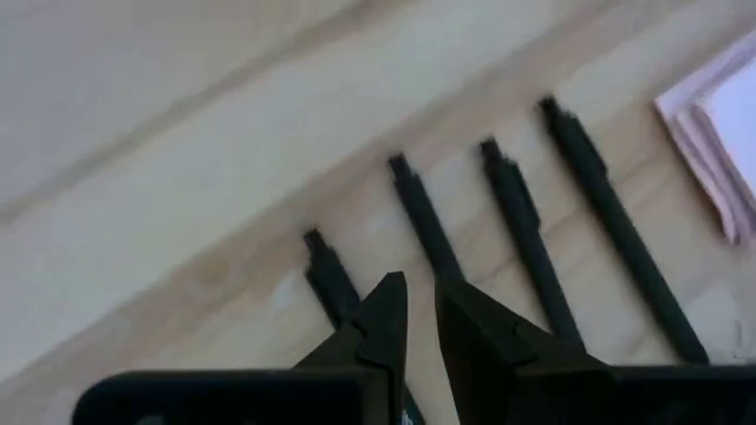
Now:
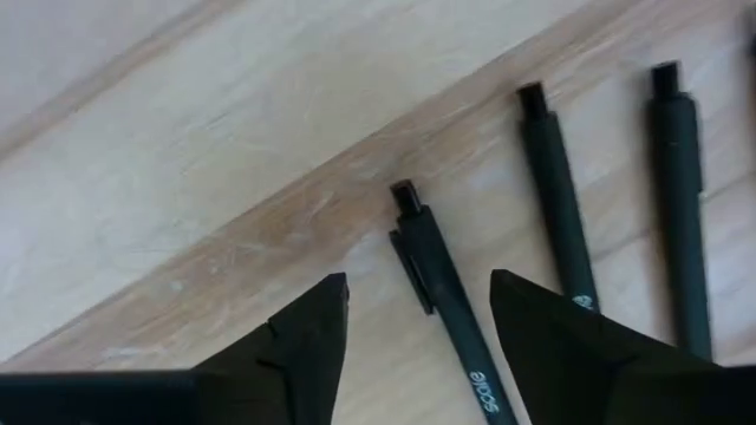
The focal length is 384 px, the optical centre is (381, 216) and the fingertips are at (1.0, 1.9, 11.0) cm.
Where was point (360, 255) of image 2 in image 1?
[283, 292]
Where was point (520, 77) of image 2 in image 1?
[390, 152]
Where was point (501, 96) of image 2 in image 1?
[379, 166]
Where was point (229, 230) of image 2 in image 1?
[173, 277]
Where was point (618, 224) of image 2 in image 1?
[487, 256]
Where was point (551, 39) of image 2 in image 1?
[408, 128]
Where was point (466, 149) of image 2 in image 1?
[357, 204]
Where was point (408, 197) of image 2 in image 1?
[316, 241]
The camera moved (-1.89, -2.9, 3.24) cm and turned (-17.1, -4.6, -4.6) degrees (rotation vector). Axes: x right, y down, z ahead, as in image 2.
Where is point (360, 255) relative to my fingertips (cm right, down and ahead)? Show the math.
Same point in image 1: (283, 292)
Lens distortion: small
With the camera's turn undone = (283, 292) rotated by (17.1, 4.6, 4.6) degrees = (315, 169)
Disparity in y = 169 − 255 = -86 px
Pixels from centre = 169 − 216 = -47 px
Depth = (focal length × move down − pixels from centre × move ahead) / disparity = (384 × (-2.9) − (-47) × 3.24) / (-86) = (-1113.6 − (-152.28)) / (-86) = -961.32 / (-86) = 11.2 cm
Right of the camera = (x − centre x) × depth / focal length = (360 − 381) × 11.2 / 384 = -0.6 cm
Down from the camera = (y − centre y) × depth / focal length = (255 − 216) × 11.2 / 384 = 1.1 cm
From the fingertips = (right, down, depth) − fingertips = (-0.6, 1.1, 11.2) − (1.0, 1.9, 11.0) = (-1.6, -0.8, 0.2) cm
Is that point where the fingertips would close? yes
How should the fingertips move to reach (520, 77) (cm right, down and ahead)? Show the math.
Same point in image 1: (390, 152)
Lens distortion: small
With the camera's turn undone = (390, 152) rotated by (17.1, 4.6, 4.6) degrees = (434, 26)
Disparity in x = 434 − 520 = -86 px
Pixels from centre = 434 − 381 = 53 px
Depth = (focal length × move right − pixels from centre × move ahead) / disparity = (384 × (-1.89) − 53 × 3.24) / (-86) = (-725.76 − 171.72) / (-86) = -897.48 / (-86) = 10.4 cm
Right of the camera = (x − centre x) × depth / focal length = (520 − 381) × 10.4 / 384 = 3.8 cm
Down from the camera = (y − centre y) × depth / focal length = (77 − 216) × 10.4 / 384 = -3.8 cm
From the fingertips = (right, down, depth) − fingertips = (3.8, -3.8, 10.4) − (1.0, 1.9, 11.0) = (2.8, -5.7, -0.6) cm
Is that point where the fingertips would close? no
